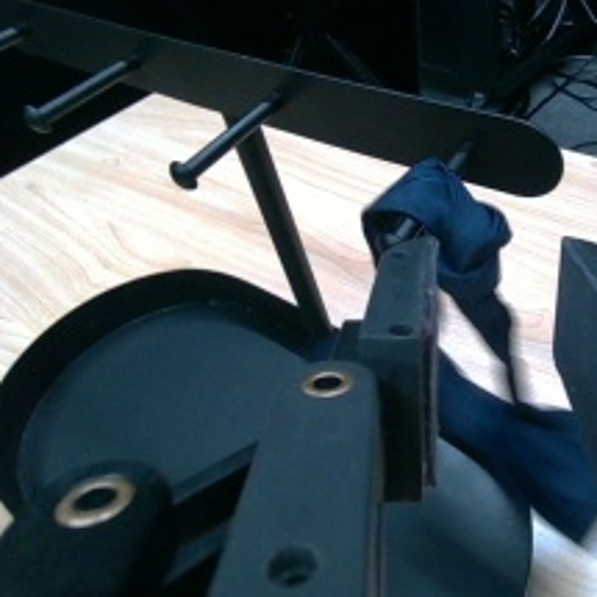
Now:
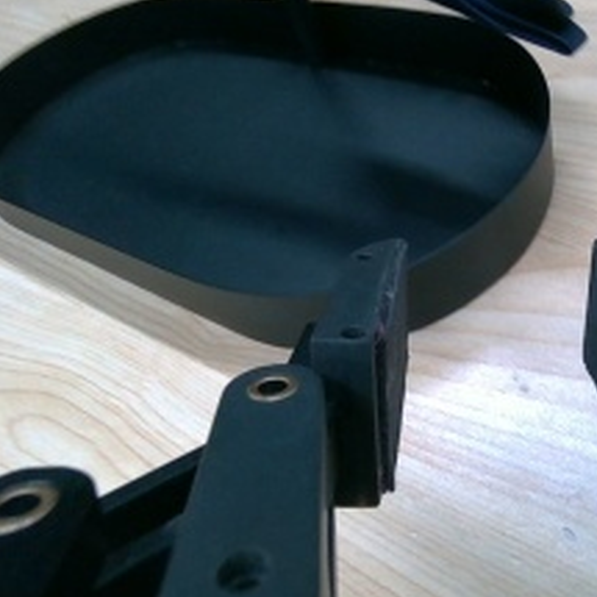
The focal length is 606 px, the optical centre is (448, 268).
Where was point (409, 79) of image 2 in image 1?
hidden
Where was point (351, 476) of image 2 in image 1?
on the gripper
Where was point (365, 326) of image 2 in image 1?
on the gripper
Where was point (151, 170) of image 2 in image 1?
[166, 472]
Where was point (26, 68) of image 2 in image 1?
[67, 325]
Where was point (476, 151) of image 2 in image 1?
[464, 529]
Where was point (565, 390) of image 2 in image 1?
out of view
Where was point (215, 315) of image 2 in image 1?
out of view
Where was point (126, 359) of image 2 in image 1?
out of view
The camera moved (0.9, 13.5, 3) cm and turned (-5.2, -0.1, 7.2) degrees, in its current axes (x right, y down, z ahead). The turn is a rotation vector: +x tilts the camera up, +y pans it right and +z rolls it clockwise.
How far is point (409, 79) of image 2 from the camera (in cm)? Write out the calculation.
In image 1: hidden, so can't triangulate
Estimated depth ≈ 28.1 cm
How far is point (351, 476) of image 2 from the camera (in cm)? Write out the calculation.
In image 1: it moves with the camera, so can't triangulate
Estimated depth ≈ 7.7 cm
